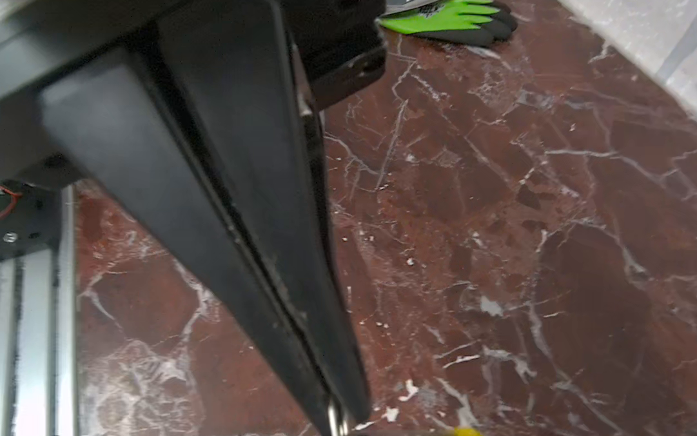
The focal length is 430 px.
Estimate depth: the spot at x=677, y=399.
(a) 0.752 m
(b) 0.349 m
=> (b)
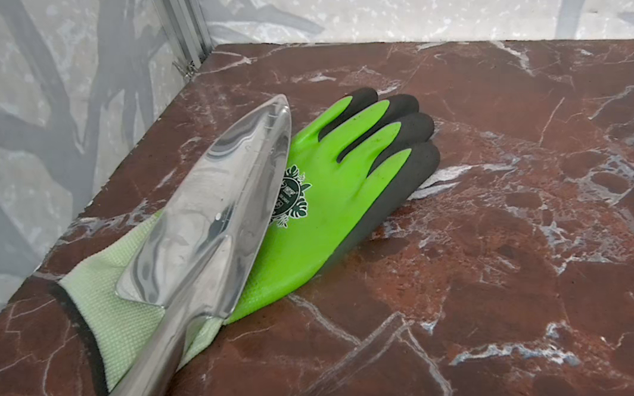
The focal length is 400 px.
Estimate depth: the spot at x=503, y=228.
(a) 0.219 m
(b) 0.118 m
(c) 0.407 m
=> (a)
